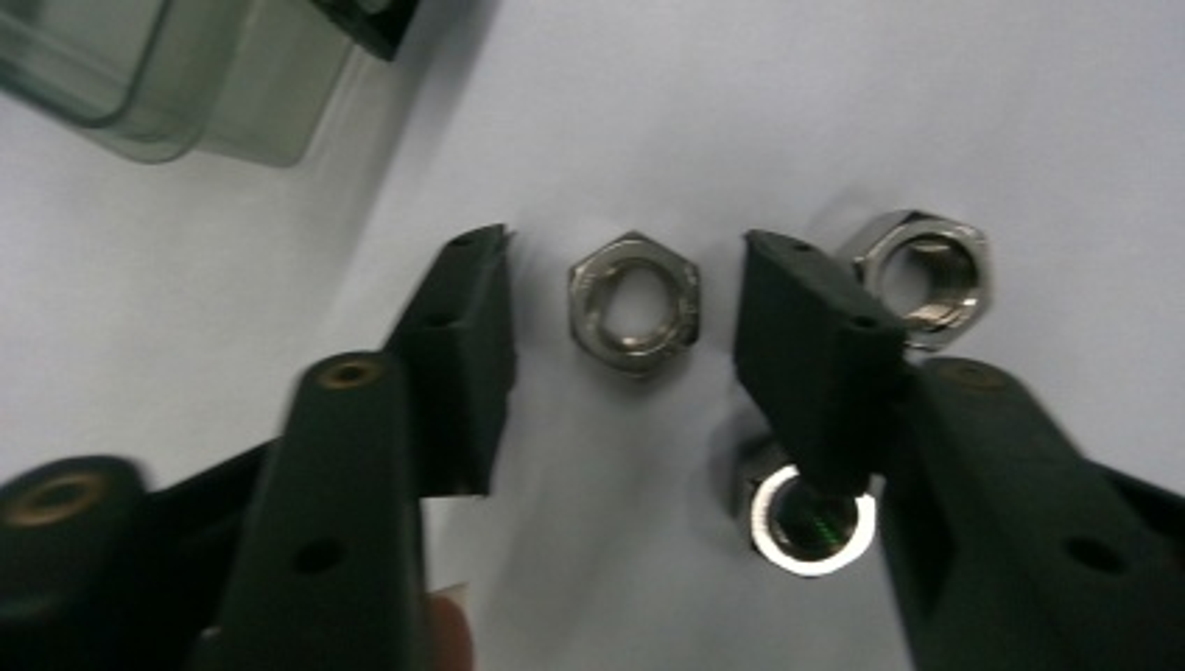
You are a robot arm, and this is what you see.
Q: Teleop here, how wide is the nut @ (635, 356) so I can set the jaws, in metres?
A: 0.020 m
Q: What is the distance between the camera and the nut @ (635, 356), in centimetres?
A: 9.7 cm
